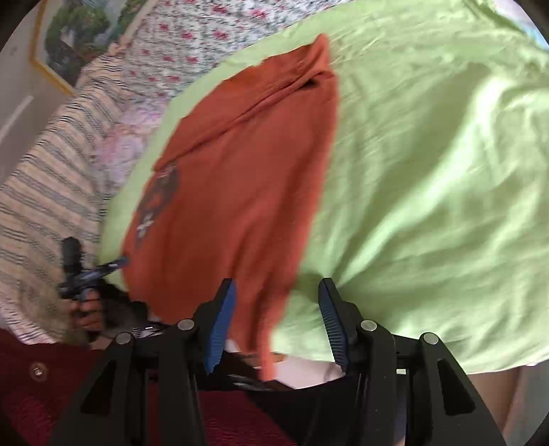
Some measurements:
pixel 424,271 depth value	8.9 cm
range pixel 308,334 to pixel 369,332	5.9 cm
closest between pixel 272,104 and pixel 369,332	Pixel 369,332
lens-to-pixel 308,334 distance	12.0 cm
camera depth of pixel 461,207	8.5 cm
